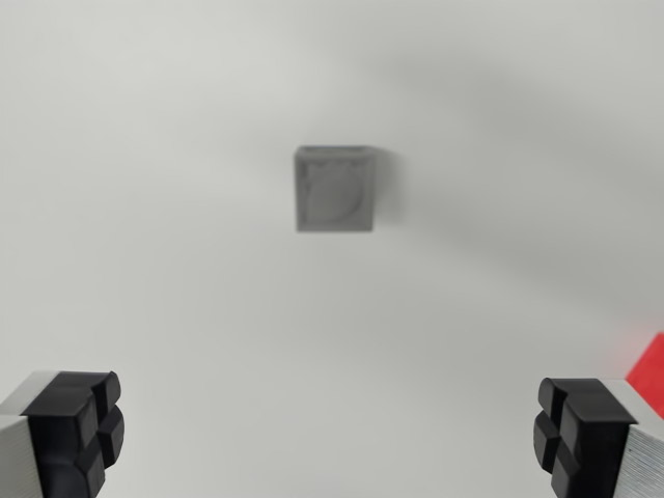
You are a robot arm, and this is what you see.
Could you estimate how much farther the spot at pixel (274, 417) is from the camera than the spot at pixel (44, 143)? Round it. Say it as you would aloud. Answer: six centimetres
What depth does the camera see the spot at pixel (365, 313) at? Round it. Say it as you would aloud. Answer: forty-four centimetres
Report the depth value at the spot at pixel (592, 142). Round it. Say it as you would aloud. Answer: forty centimetres
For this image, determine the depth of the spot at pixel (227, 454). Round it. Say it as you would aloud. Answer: forty-eight centimetres
